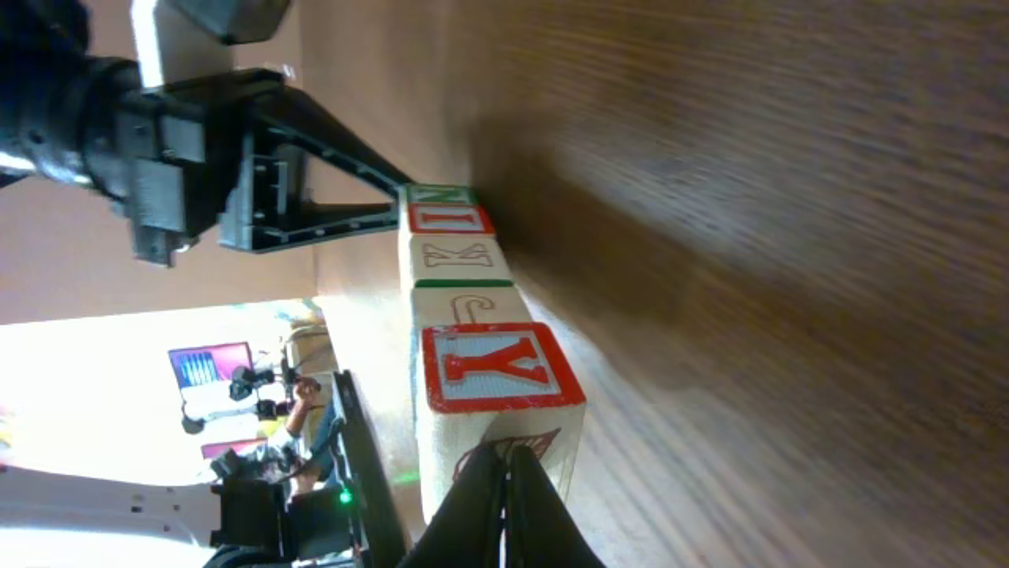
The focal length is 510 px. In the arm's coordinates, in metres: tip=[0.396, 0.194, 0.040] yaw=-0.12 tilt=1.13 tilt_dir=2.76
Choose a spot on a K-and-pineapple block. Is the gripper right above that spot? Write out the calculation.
K-and-pineapple block: pixel (502, 399)
Where the gripper would land: (571, 451)
Error right in the image ≈ -0.001 m
Error up in the image ≈ 0.013 m
Image right, in the arm's axes = (cos(yaw), sin(yaw)) = (cos(-0.12), sin(-0.12)) = (0.993, -0.120)
Image up, in the arm's axes = (-sin(yaw), cos(yaw)) = (0.120, 0.993)
Move = error right * image right + error up * image up = -0.001 * (0.993, -0.120) + 0.013 * (0.120, 0.993) = (0.001, 0.013) m
Target = tip + move = (0.396, 0.194) + (0.001, 0.013) = (0.397, 0.207) m
Distance to move = sqrt(0.001^2 + 0.013^2) = 0.013 m
Lined up (within 0.02 m)? 0.013 < 0.02, so yes
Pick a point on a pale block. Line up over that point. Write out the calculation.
Pale block: pixel (457, 261)
Where the gripper would land: (571, 451)
Error right in the image ≈ -0.066 m
Error up in the image ≈ 0.028 m
Image right, in the arm's axes = (cos(yaw), sin(yaw)) = (cos(-0.12), sin(-0.12)) = (0.993, -0.120)
Image up, in the arm's axes = (-sin(yaw), cos(yaw)) = (0.120, 0.993)
Move = error right * image right + error up * image up = -0.066 * (0.993, -0.120) + 0.028 * (0.120, 0.993) = (-0.062, 0.036) m
Target = tip + move = (0.396, 0.194) + (-0.062, 0.036) = (0.334, 0.230) m
Distance to move = sqrt((-0.062)^2 + 0.036^2) = 0.072 m
Lined up to begin with (within 0.02 m)? 0.072 >= 0.02, so no
